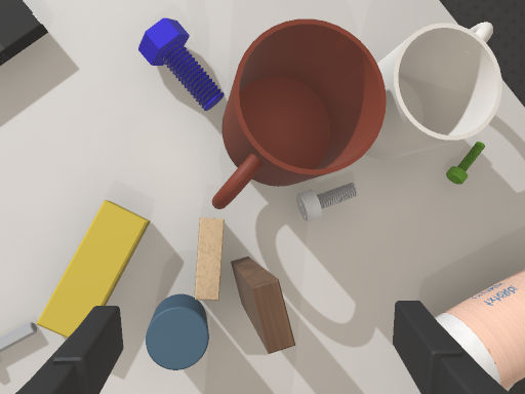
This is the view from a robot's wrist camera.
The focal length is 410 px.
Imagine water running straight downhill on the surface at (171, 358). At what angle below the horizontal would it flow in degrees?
0
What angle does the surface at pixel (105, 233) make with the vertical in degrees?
90
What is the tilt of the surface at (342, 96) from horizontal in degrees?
90
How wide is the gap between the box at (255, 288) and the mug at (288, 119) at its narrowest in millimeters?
40
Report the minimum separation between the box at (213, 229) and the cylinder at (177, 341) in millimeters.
4
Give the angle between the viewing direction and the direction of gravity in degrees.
10
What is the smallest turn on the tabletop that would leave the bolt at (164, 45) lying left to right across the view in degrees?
49
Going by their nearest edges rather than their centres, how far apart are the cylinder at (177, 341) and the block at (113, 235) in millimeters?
33
